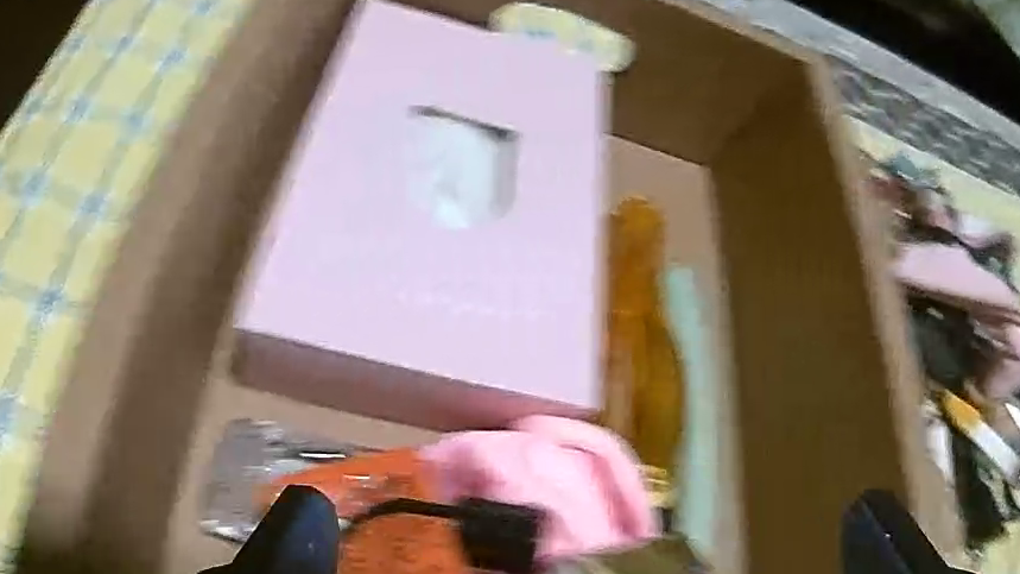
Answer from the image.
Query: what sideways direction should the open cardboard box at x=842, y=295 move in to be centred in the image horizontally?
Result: Left
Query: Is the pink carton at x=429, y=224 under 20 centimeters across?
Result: Yes
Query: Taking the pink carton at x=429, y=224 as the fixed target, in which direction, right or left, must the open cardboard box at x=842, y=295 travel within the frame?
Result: Left
